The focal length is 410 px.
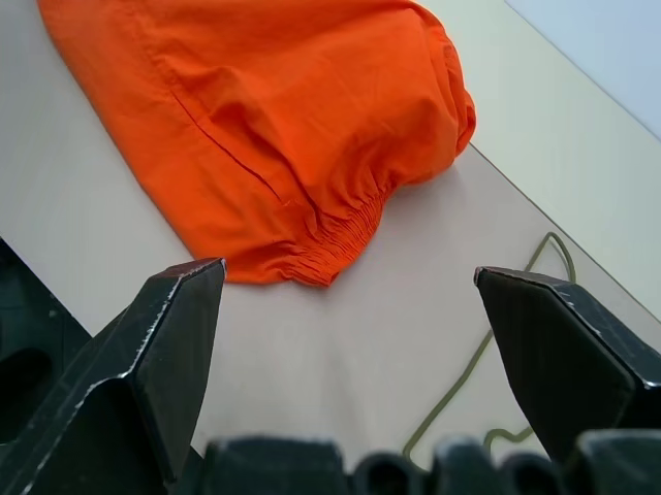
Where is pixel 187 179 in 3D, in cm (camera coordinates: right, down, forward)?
(-8.8, -4.3, 26.2)

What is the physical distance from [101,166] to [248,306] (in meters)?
0.135

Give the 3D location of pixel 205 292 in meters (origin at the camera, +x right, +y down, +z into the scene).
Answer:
(-0.025, 0.010, 0.086)

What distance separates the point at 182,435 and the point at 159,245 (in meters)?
0.201

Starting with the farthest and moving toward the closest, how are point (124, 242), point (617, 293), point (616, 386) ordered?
point (617, 293), point (124, 242), point (616, 386)

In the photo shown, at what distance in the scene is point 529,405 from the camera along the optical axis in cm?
7.9

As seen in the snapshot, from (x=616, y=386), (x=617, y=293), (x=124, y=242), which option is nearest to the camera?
(x=616, y=386)

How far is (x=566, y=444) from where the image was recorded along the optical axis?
0.069 metres

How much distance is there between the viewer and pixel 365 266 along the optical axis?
29.1cm

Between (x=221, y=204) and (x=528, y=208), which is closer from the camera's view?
(x=221, y=204)

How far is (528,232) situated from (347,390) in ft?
0.697

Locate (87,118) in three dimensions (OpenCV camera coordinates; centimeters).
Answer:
(-16.4, -8.9, 27.9)

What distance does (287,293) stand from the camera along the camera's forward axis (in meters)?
0.266

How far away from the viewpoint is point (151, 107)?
10.69 inches

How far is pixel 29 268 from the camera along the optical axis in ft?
0.737

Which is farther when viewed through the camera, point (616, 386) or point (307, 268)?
point (307, 268)

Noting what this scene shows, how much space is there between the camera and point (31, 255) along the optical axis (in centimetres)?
22.4

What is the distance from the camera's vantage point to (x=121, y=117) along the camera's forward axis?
27.1 cm

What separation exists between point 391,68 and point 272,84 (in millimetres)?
76

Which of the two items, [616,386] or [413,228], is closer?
[616,386]

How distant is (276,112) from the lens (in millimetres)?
254

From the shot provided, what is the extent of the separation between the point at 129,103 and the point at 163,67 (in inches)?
1.32

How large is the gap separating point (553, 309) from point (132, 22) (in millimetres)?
310
